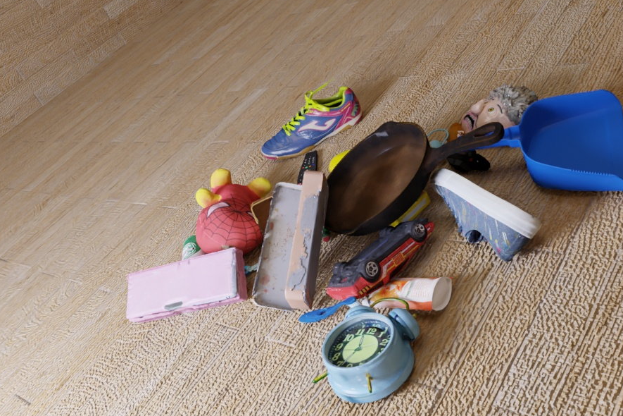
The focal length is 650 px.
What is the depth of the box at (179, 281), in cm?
111.5
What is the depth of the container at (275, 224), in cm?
113.1
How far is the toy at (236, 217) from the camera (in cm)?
121.6
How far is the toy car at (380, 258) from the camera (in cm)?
97.0
